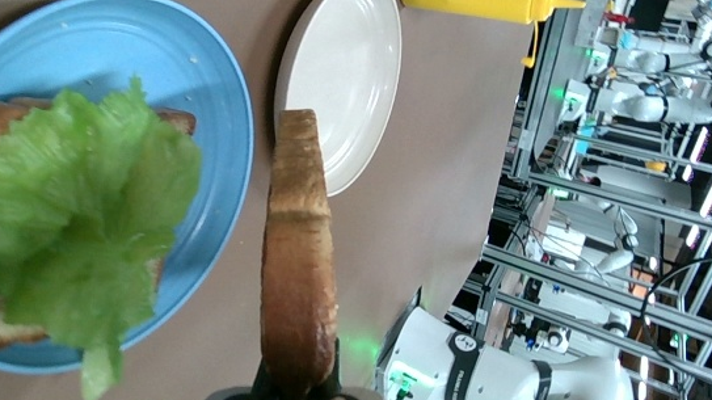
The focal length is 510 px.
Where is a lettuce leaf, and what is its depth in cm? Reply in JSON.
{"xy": [80, 197], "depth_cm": 22.6}
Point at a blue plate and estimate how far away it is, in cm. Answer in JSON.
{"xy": [88, 42], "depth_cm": 24.6}
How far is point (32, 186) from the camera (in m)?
0.204
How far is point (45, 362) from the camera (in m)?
0.261
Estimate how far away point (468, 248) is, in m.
1.352
